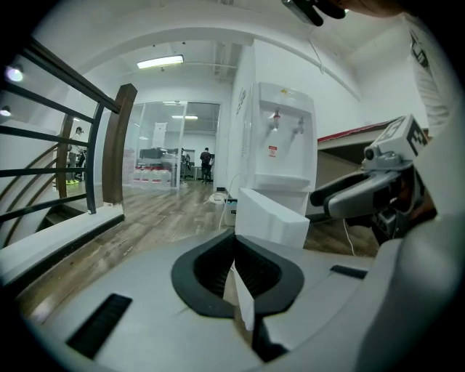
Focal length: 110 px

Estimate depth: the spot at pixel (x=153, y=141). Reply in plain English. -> Looks like 2.46 m.
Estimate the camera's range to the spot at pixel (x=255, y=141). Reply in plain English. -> 0.37 m, roughly.
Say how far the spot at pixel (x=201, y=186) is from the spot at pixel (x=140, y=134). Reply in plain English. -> They're about 2.45 m apart.
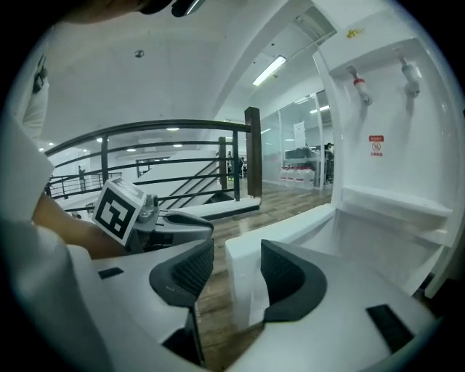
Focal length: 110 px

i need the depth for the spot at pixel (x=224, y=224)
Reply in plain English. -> The camera is 1.00 m from the spot at pixel (x=224, y=224).
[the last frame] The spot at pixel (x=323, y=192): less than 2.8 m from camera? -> yes
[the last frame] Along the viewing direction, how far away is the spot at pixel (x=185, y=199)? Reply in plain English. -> That's 2.44 m.
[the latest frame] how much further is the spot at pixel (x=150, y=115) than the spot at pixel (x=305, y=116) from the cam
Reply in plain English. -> Around 1.43 m deeper.
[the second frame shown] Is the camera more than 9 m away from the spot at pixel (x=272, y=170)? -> no
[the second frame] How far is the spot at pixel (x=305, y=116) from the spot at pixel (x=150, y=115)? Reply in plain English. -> roughly 6.10 m
